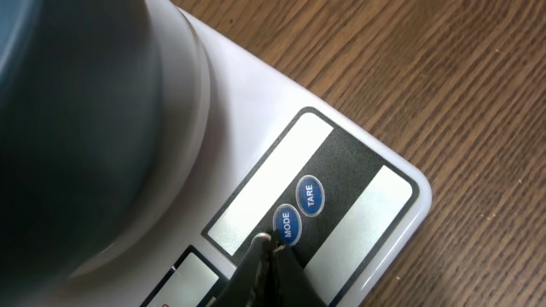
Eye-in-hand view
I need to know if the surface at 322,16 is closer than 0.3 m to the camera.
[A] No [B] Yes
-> B
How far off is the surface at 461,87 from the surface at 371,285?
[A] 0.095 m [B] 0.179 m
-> A
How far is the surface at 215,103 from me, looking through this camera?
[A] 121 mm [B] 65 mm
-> A
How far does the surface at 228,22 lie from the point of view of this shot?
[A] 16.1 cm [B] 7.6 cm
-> A
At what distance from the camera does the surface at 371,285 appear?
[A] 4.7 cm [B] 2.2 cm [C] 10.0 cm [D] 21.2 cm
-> C
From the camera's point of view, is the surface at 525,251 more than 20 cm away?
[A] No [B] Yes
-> A
